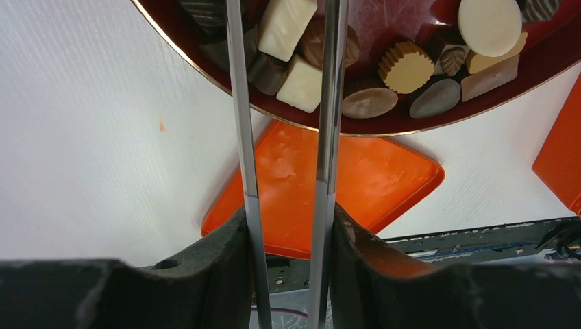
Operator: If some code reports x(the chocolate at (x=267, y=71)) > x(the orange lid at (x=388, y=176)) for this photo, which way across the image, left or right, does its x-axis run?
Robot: left
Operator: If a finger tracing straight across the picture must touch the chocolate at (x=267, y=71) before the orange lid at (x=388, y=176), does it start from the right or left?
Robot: left
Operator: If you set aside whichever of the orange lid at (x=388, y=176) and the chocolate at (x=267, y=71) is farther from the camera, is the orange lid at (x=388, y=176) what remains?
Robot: no
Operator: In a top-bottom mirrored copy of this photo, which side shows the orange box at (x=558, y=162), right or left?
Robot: right
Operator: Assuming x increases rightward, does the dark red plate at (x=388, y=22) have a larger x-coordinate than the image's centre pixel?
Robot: yes
